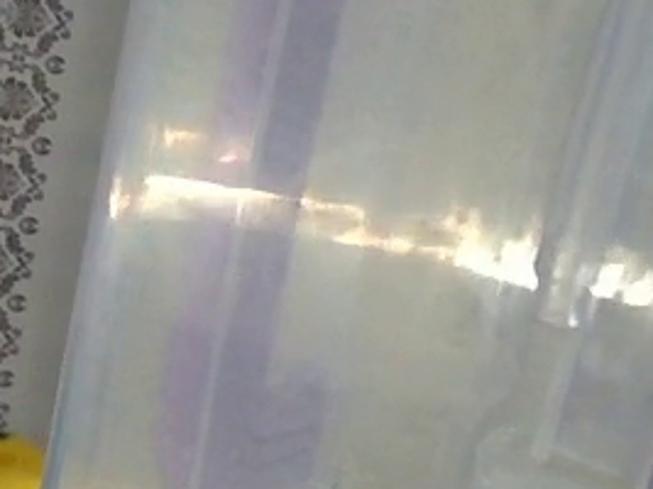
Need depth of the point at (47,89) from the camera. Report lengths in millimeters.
The camera is 675 millimeters from the point at (47,89).
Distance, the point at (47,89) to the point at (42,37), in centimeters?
Roughly 3.7 centimeters in a straight line.
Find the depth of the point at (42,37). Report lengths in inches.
Somewhere near 26.3 inches.
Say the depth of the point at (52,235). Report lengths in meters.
It's about 0.697 meters away.
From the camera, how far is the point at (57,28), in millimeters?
It's 671 millimeters away.
